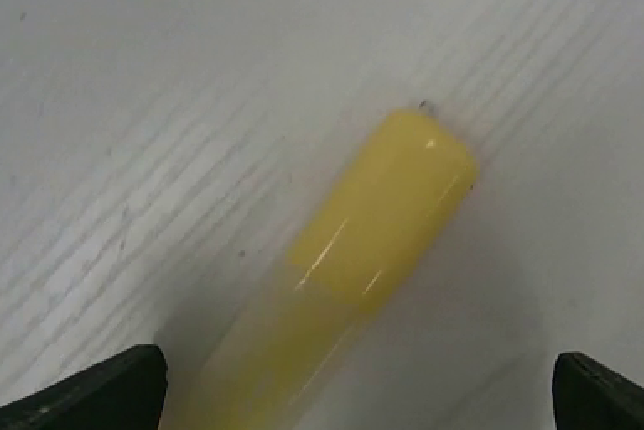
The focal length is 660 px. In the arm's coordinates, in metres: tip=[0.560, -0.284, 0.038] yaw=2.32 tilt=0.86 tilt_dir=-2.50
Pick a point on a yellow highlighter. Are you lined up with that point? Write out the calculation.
Yellow highlighter: pixel (391, 202)
Going straight down, the gripper lands at: (355, 362)
Gap right in the image ≈ 0.007 m
Gap up in the image ≈ 0.035 m
Image right, in the arm's axes = (cos(yaw), sin(yaw)) = (cos(2.32), sin(2.32)) = (-0.681, 0.732)
Image up, in the arm's axes = (-sin(yaw), cos(yaw)) = (-0.732, -0.681)
Move = gap right · image right + gap up · image up = 0.007 · (-0.681, 0.732) + 0.035 · (-0.732, -0.681) = (-0.030, -0.019) m
Goal = tip + move = (0.560, -0.284) + (-0.030, -0.019) = (0.530, -0.303) m
Length of the move = √((-0.030)² + (-0.019)²) = 0.036 m
Lined up (within 0.02 m)? 0.036 ≥ 0.02, so no
